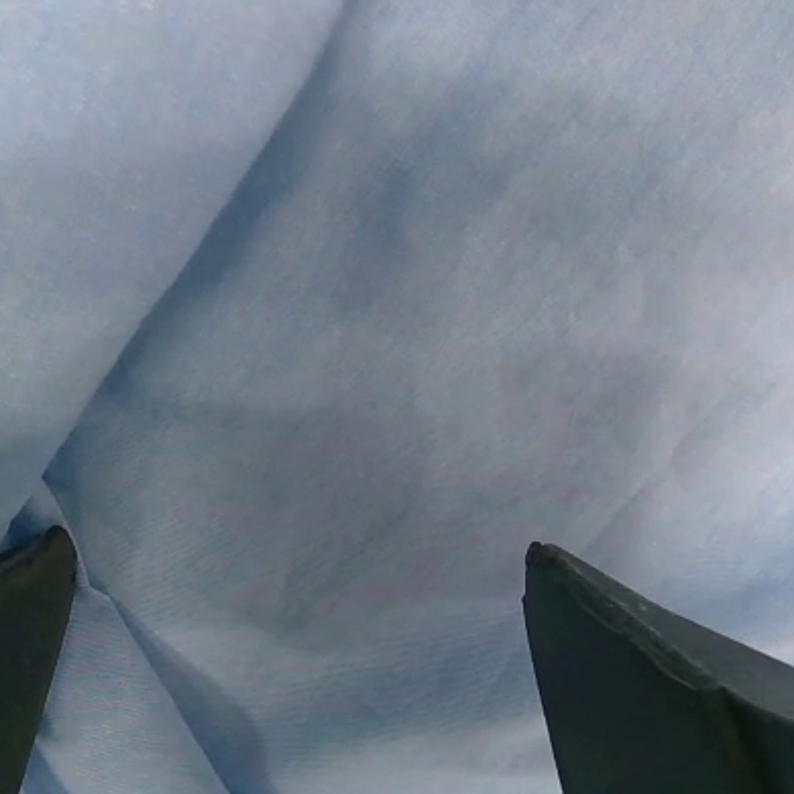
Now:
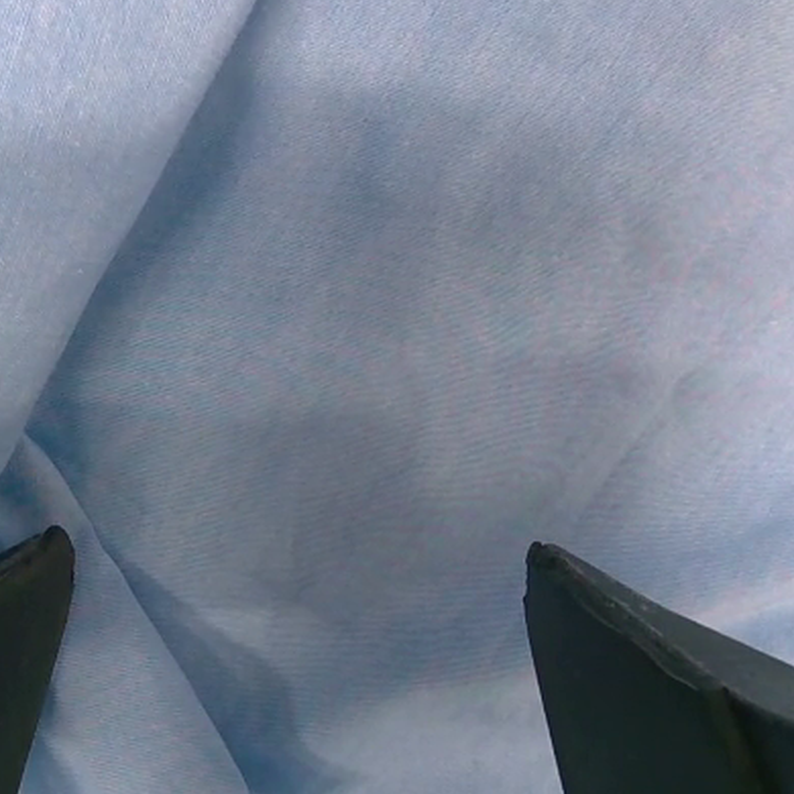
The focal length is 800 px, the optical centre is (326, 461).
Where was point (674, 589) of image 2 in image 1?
hidden
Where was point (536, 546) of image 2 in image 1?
on the gripper
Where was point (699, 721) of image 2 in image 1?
on the gripper
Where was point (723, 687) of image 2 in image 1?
on the gripper
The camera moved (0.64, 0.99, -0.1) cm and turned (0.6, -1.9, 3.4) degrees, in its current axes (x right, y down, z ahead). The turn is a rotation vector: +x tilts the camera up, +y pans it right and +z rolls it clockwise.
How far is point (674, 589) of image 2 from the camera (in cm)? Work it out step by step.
Same point in image 1: hidden, so can't triangulate
Depth by eye ≈ 18.7 cm
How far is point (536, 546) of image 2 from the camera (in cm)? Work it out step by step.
Same point in image 1: it moves with the camera, so can't triangulate
Depth by eye ≈ 14.5 cm
